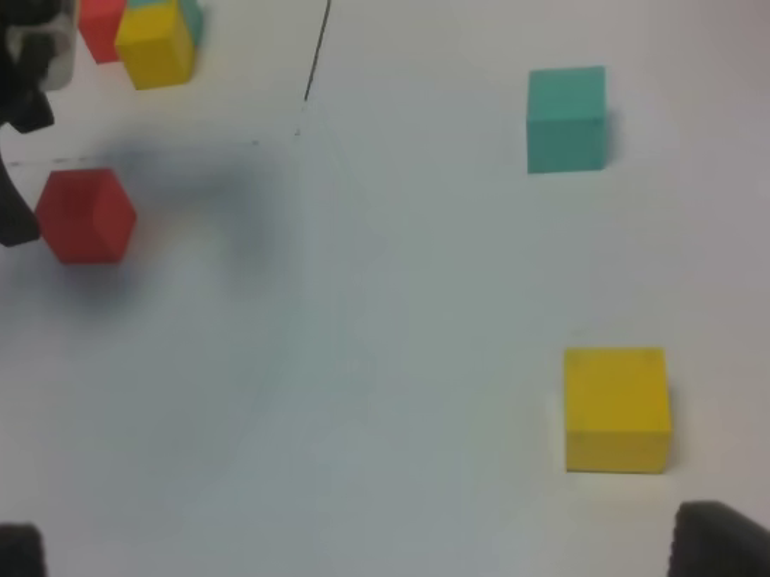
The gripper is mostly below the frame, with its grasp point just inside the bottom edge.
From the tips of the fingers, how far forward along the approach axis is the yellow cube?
Approx. 20 cm.
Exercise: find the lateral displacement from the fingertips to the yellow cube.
Right: 12 cm.
